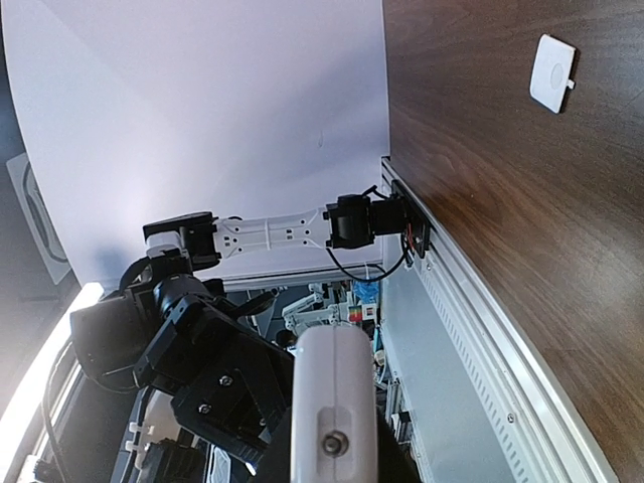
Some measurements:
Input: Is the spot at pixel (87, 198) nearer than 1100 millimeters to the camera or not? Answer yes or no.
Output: yes
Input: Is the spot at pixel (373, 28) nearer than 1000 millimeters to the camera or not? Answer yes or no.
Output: yes
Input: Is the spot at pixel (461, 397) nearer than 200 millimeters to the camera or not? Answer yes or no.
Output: no
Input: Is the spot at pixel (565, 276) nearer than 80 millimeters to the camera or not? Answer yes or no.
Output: no
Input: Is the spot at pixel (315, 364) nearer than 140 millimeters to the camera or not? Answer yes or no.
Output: yes
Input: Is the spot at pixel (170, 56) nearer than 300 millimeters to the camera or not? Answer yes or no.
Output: no
